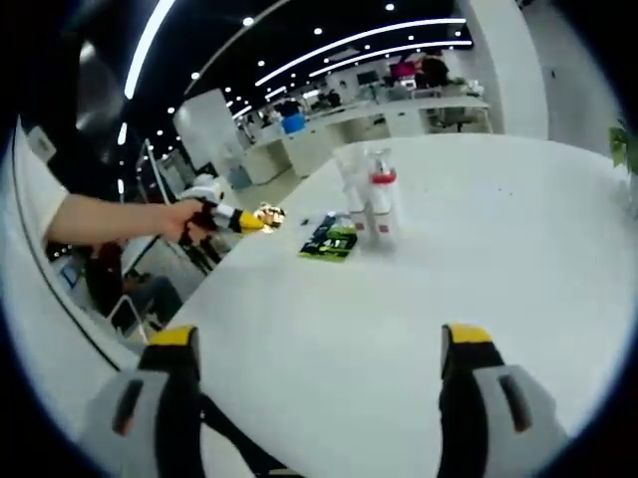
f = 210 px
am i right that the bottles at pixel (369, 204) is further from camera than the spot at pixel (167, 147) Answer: No.
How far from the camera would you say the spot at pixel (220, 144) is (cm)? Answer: 384.4 cm.
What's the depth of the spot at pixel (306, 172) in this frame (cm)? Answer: 306.2 cm.
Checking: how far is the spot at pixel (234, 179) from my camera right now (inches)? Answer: 155.9 in.
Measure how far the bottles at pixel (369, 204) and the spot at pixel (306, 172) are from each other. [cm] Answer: 289.8 cm.
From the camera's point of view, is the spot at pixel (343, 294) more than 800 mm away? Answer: No.
